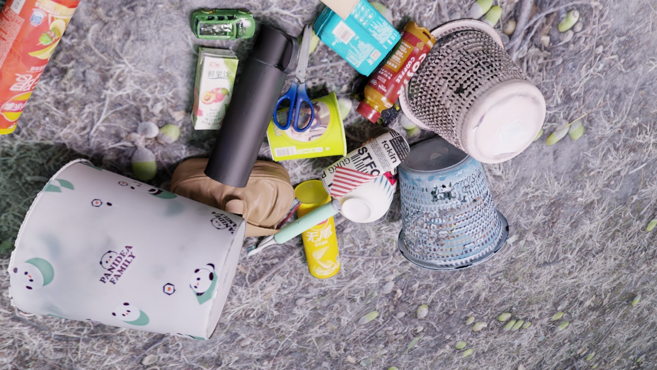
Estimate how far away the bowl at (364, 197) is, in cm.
100.5
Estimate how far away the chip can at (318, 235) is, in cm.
104.3
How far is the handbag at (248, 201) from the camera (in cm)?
90.8
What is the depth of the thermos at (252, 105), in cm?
79.7
